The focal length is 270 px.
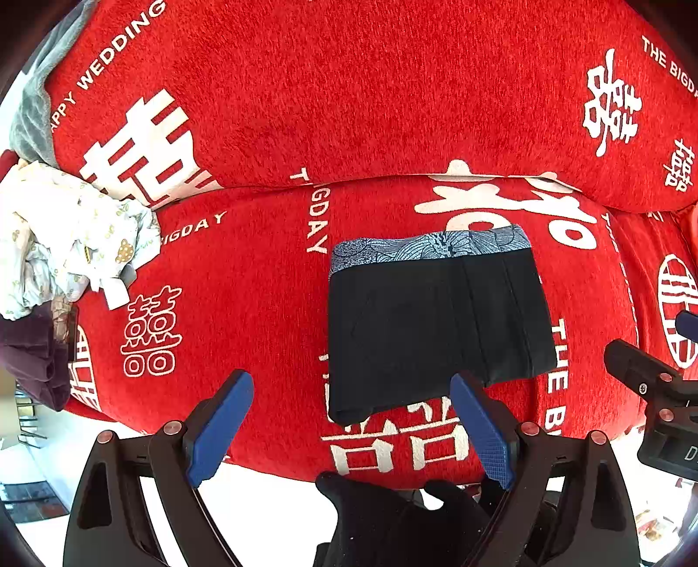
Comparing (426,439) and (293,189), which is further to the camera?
(293,189)

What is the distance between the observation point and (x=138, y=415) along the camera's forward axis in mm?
387

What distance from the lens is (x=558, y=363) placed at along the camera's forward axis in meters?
0.30

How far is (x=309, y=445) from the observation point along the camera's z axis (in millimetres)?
344

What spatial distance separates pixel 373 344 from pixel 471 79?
1.226 feet

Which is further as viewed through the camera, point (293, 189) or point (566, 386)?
point (293, 189)

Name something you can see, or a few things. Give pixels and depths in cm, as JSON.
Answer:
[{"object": "red sofa seat", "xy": [244, 279], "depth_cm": 43.5}]

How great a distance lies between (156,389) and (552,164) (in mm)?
835

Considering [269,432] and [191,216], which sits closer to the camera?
[269,432]

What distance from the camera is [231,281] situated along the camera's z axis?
43.7cm

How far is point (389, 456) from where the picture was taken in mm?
325

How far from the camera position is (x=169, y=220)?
0.50 metres

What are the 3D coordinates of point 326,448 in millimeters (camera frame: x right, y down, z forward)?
(-34, 215, 339)

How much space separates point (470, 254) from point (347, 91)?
0.27 meters

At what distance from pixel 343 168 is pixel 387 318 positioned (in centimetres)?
26.0

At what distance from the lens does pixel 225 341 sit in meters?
0.41

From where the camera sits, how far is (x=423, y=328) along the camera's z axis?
29.1 centimetres

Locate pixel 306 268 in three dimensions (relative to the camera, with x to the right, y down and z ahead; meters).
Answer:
(-0.068, -0.044, 0.414)
